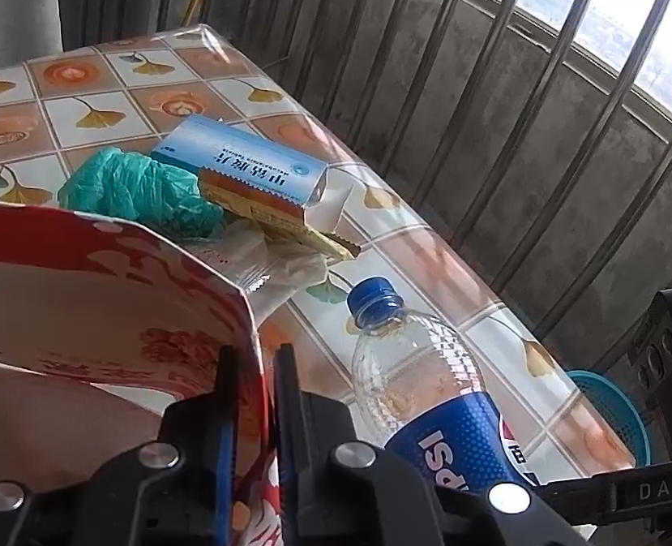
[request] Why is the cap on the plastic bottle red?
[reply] The cap on the plastic bottle is blue, not red.
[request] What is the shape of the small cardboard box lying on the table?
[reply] The small cardboard box is rectangular.
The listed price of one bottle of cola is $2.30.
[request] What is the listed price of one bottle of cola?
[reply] $2.30
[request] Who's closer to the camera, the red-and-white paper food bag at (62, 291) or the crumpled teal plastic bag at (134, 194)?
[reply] red-and-white paper food bag
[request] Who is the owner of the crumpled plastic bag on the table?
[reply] The owner of the crumpled plastic bag cannot be determined from the photo.
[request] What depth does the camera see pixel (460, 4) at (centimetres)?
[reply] 101.8
